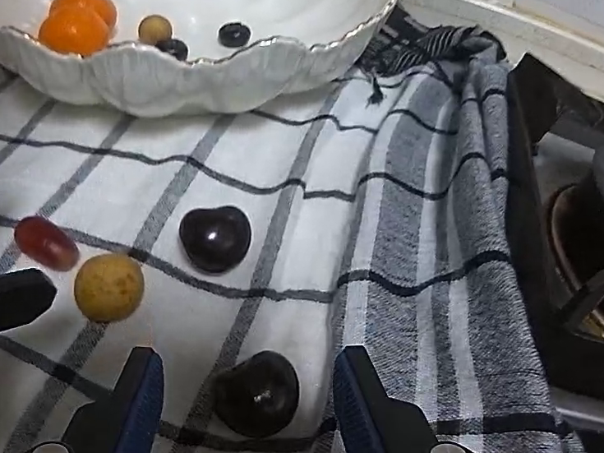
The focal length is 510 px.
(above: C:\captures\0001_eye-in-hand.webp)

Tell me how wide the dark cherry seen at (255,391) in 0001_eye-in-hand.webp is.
0.028 meters.
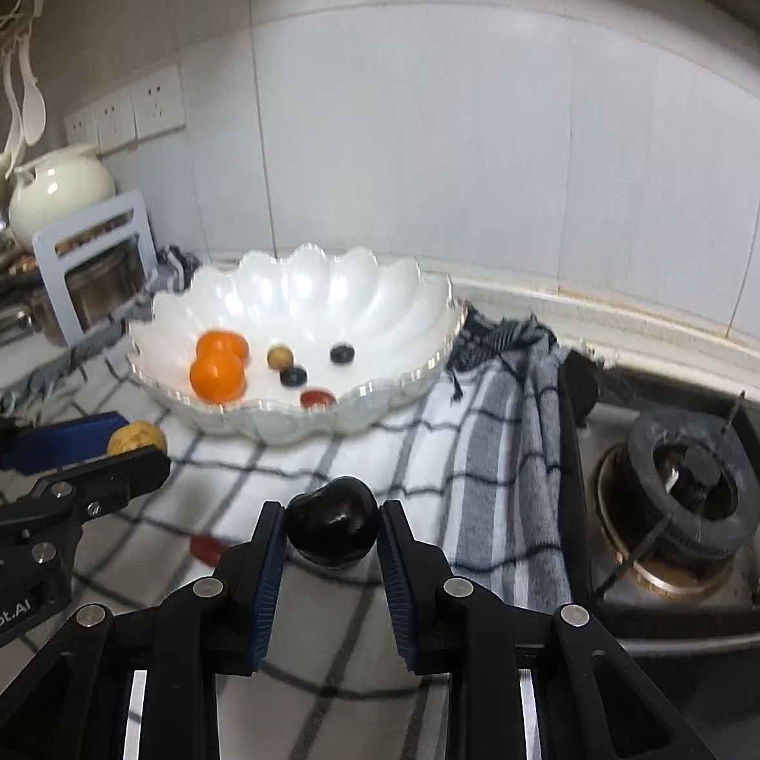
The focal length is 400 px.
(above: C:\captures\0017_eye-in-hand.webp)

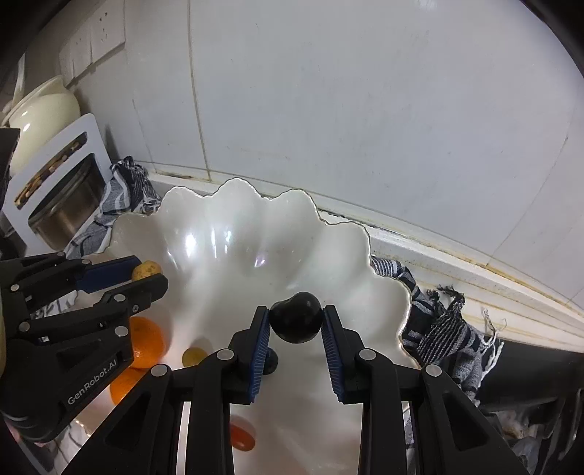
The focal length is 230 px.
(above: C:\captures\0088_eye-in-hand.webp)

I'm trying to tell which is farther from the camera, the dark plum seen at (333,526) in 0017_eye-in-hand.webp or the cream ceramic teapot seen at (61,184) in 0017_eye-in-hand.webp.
The cream ceramic teapot.
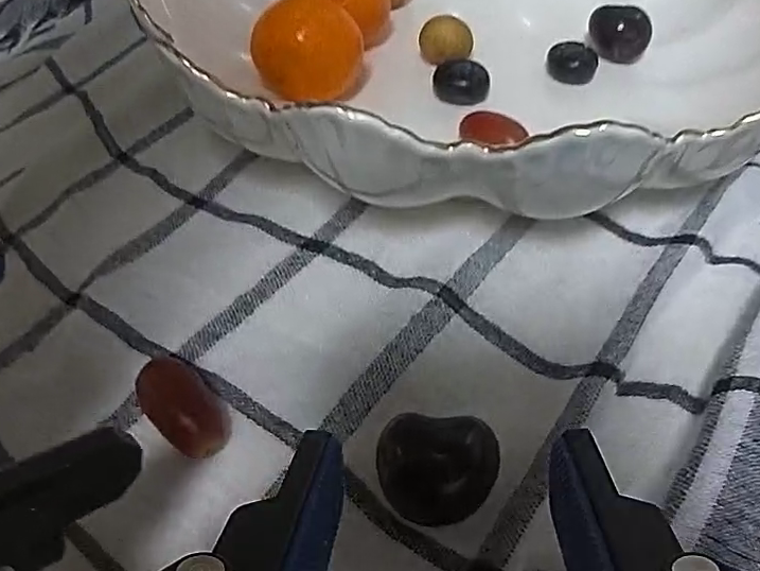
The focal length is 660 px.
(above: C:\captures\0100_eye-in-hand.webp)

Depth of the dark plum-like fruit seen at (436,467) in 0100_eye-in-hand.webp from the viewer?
0.144 meters.
